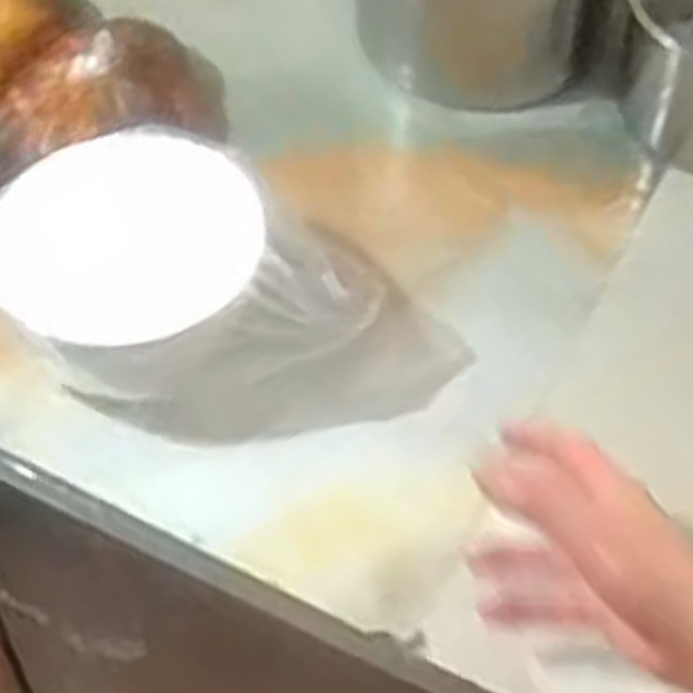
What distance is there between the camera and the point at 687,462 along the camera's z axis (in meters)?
0.840

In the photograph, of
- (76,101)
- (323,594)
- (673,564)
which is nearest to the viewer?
(673,564)

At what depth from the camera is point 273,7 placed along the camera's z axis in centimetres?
105.0

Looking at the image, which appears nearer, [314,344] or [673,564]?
[673,564]

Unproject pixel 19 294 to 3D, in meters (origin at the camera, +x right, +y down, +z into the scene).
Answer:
(-0.178, -0.029, 0.754)

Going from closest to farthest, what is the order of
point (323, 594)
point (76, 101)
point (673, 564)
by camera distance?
point (673, 564) → point (323, 594) → point (76, 101)

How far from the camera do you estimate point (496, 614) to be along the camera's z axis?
2.258 feet

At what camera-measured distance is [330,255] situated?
0.785m

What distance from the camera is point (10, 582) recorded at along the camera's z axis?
1054 mm

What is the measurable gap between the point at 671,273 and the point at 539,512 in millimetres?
322

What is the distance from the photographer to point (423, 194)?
3.106 ft

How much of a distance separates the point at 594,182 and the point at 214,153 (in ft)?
0.897

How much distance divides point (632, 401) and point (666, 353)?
0.149 ft

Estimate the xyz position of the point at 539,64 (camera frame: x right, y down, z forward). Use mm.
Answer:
(135, -196, 951)

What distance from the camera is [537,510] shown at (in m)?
0.625

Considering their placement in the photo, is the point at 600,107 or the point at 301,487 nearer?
the point at 301,487

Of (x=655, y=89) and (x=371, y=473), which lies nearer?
(x=371, y=473)

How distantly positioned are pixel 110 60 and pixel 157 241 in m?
0.172

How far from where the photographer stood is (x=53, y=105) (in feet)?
2.895

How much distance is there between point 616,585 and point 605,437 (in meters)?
0.243

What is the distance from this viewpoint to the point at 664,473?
83.0 cm

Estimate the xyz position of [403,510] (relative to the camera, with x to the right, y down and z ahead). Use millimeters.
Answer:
(31, 90, 773)

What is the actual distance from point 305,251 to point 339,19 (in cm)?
30.7
